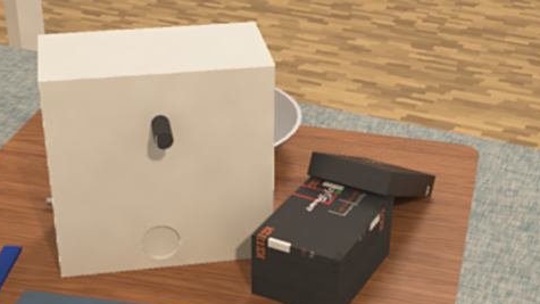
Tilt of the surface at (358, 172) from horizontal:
62 deg
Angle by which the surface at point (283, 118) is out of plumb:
42 deg
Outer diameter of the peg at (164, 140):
1.2 centimeters
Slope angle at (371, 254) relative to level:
90 deg
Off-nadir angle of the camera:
62 deg
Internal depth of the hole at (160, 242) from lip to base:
0.3 centimeters
